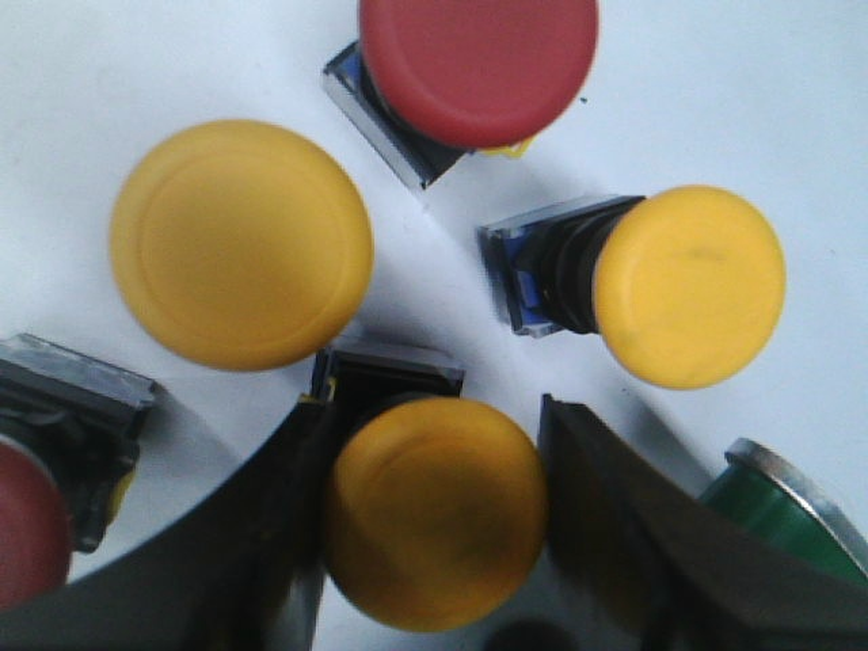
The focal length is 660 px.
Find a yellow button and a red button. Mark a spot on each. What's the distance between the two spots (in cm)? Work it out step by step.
Yellow button: at (242, 243), depth ≈ 9.9 cm
Red button: at (478, 73), depth ≈ 10.4 cm
Difference in the image plane ≈ 4.4 cm
Depth difference = 10.4 - 9.9 = 0.5 cm
Distance = sqrt(difference in the image plane^2 + depth difference^2) = sqrt(4.4^2 + 0.5^2) = 4.4 cm
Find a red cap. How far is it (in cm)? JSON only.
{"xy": [34, 521], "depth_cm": 9.7}
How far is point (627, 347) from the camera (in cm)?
12.2
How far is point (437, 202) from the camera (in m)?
0.183
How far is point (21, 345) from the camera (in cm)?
15.5
